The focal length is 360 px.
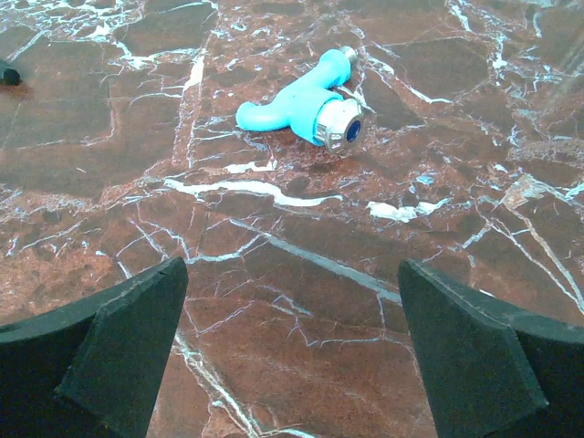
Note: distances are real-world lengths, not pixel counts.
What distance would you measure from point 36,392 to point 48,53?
0.366 meters

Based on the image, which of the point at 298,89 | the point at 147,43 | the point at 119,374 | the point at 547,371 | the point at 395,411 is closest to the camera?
the point at 547,371

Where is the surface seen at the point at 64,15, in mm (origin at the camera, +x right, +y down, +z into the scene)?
(-228, -203, 350)

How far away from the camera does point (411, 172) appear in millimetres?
253

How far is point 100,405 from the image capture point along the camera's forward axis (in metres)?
0.085

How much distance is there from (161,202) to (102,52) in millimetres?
181

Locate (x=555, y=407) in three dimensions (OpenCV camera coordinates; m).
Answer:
(0.046, 0.033, 0.062)

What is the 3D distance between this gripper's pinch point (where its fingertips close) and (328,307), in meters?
0.074

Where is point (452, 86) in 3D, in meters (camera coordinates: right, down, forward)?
(0.130, -0.112, 0.293)

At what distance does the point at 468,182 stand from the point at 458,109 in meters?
0.070

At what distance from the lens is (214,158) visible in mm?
263

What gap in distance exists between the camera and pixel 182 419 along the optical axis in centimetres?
18.4

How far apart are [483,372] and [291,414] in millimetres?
128

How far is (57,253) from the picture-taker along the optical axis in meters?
0.231

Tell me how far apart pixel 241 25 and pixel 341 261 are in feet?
0.829

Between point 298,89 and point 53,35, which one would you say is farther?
point 53,35

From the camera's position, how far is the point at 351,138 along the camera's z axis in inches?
9.56

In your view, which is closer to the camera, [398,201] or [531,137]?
[398,201]

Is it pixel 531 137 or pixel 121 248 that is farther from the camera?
pixel 531 137

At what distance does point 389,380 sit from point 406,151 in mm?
158

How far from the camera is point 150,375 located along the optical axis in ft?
0.373

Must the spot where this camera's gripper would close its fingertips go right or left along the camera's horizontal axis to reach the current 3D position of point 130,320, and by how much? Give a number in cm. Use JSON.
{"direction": "left", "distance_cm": 4.1}

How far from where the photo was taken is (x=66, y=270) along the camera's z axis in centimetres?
22.5

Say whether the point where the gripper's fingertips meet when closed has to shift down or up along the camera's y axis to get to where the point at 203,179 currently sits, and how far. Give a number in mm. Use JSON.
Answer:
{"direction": "up", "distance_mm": 48}

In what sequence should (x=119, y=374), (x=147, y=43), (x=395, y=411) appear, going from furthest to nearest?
(x=147, y=43) → (x=395, y=411) → (x=119, y=374)

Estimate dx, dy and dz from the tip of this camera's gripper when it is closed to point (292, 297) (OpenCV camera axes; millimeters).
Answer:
(4, 27, 64)

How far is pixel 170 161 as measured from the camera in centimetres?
26.3
